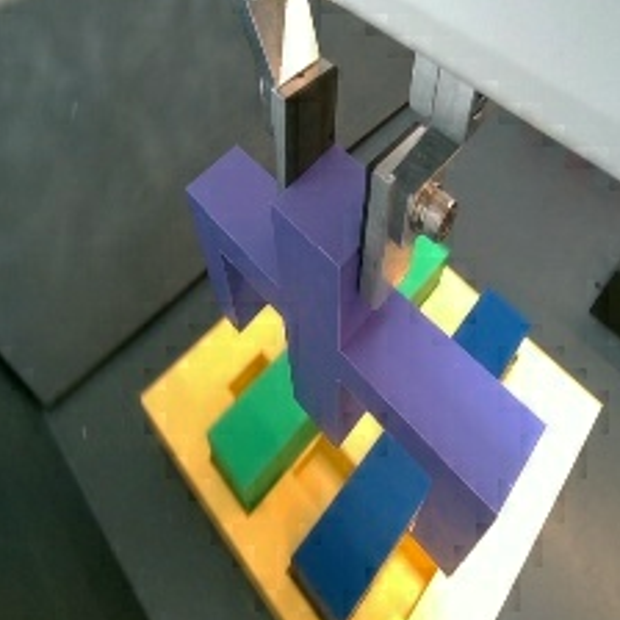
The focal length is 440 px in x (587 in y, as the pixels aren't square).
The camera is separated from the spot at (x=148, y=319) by 38.2 cm.
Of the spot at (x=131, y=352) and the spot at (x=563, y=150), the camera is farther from the spot at (x=563, y=150).
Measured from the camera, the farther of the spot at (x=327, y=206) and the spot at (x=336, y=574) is the spot at (x=336, y=574).
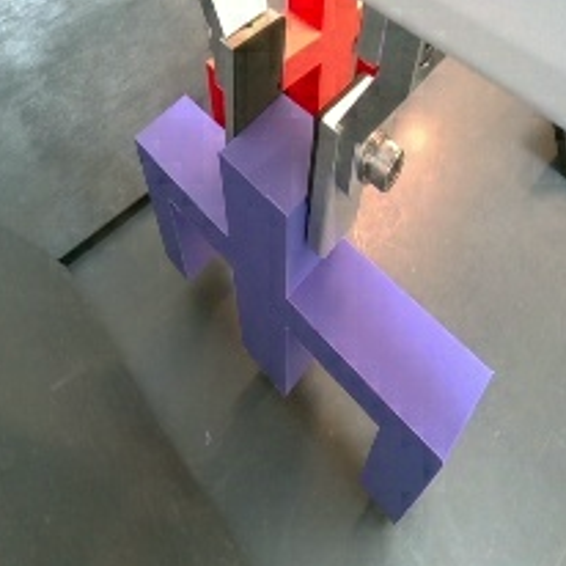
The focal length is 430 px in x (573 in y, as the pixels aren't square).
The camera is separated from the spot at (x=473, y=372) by 15.0 cm.
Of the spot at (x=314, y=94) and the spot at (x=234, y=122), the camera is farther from the spot at (x=314, y=94).
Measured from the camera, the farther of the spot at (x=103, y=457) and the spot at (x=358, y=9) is the spot at (x=358, y=9).
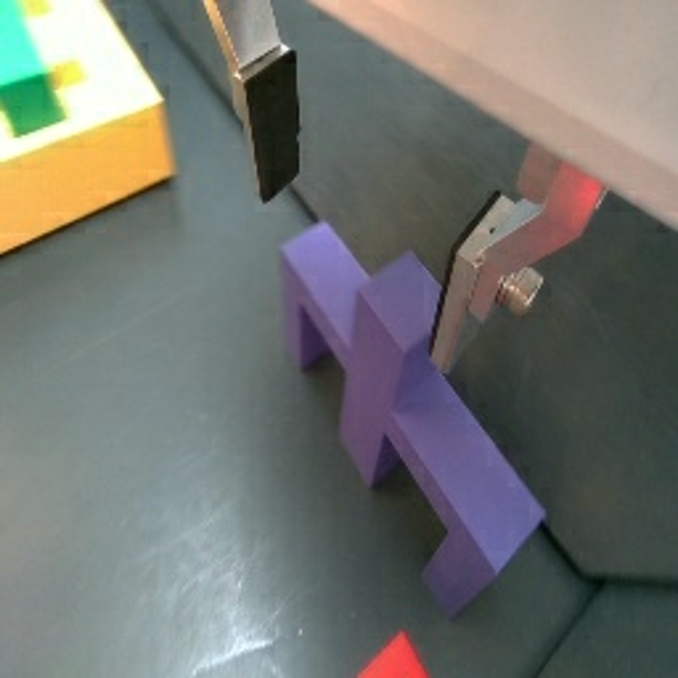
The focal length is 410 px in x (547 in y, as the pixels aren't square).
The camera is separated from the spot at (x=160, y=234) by 32.0 cm.
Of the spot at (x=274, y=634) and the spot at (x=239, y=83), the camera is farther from the spot at (x=274, y=634).
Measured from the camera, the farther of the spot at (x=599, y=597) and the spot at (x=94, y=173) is the spot at (x=94, y=173).
